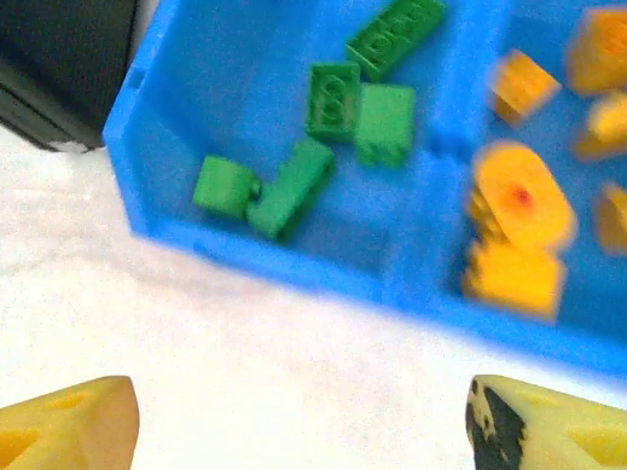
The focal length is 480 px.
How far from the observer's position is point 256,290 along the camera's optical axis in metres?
0.30

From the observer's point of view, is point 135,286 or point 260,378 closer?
point 260,378

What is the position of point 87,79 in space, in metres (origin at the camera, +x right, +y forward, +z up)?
(-0.143, 0.291, 0.099)

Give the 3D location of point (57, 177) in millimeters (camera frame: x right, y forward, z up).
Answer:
(-191, 343, 43)

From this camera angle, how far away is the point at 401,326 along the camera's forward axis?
0.950 ft

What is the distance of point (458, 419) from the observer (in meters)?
0.28

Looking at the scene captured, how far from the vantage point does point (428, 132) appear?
198 mm

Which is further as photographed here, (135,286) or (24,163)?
(24,163)

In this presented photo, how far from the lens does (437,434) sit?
0.898 ft

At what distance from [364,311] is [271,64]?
186mm

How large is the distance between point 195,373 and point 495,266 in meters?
0.19

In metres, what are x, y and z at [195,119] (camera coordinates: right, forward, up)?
(-0.071, 0.279, 0.069)

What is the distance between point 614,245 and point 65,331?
346 millimetres

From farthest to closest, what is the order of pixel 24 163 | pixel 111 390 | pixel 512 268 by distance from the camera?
1. pixel 24 163
2. pixel 512 268
3. pixel 111 390

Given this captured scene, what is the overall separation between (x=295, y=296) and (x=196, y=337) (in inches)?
2.72

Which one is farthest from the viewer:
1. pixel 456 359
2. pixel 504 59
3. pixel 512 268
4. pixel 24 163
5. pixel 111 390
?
pixel 24 163

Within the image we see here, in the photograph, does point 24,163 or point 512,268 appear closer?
point 512,268

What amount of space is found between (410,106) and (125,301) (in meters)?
0.22

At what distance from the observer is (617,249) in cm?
27.6

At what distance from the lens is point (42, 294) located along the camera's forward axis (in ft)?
1.06

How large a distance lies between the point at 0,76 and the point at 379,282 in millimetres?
218

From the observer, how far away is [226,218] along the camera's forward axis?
30.2 cm

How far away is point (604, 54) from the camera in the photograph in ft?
0.90
